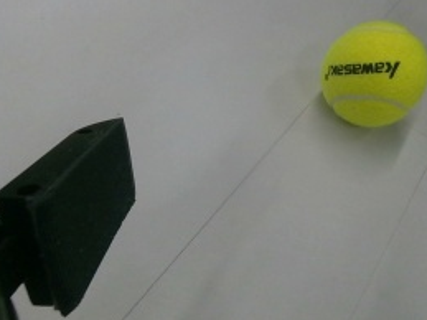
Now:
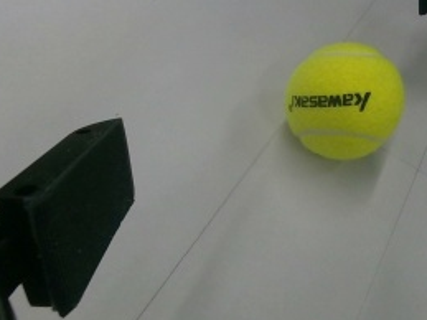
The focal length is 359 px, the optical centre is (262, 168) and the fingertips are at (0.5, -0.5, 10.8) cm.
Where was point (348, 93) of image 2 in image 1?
[380, 61]
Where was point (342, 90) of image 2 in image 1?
[374, 59]
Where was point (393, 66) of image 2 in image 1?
[420, 42]
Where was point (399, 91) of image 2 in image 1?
[425, 65]
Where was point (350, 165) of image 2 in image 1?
[377, 133]
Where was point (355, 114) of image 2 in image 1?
[385, 81]
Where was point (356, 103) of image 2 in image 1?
[387, 70]
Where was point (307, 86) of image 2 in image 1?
[343, 56]
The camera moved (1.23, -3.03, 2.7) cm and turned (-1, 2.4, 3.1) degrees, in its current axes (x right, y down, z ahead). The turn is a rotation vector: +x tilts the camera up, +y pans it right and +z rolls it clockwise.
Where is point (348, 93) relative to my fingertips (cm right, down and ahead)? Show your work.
Same point in image 1: (380, 61)
Lens distortion: small
Without the rotation = (380, 61) rotated by (1, -2.4, -3.1) degrees = (358, 50)
Disparity in y = 50 - 93 = -43 px
Pixels from centre = 50 - 168 = -118 px
Depth = (focal length · move down - pixels from centre · move ahead) / disparity = (359 · (-3.03) - (-118) · 2.7) / (-43) = (-1087.77 - (-318.6)) / (-43) = -769.17 / (-43) = 17.9 cm
Right of the camera = (x - centre x) · depth / focal length = (348 - 262) · 17.9 / 359 = 4.3 cm
Down from the camera = (y - centre y) · depth / focal length = (93 - 168) · 17.9 / 359 = -3.7 cm
Offset = (right, down, depth) - fingertips = (4.3, -3.7, 17.9) - (0.5, -0.5, 10.8) = (3.8, -3.2, 7.1) cm
If I closed now, would that point be between the fingertips? no
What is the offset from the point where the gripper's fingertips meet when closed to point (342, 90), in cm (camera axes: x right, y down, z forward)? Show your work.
Same point in image 1: (374, 59)
Lens distortion: small
Without the rotation = (374, 59) rotated by (1, -2.4, -3.1) degrees = (352, 48)
Disparity in y = 48 - 90 = -42 px
Pixels from centre = 48 - 168 = -120 px
Depth = (focal length · move down - pixels from centre · move ahead) / disparity = (359 · (-3.03) - (-120) · 2.7) / (-42) = (-1087.77 - (-324)) / (-42) = -763.77 / (-42) = 18.2 cm
Right of the camera = (x - centre x) · depth / focal length = (342 - 262) · 18.2 / 359 = 4.1 cm
Down from the camera = (y - centre y) · depth / focal length = (90 - 168) · 18.2 / 359 = -4.0 cm
Offset = (right, down, depth) - fingertips = (4.1, -4.0, 18.2) - (0.5, -0.5, 10.8) = (3.6, -3.5, 7.4) cm
If I closed now, would that point be between the fingertips? no
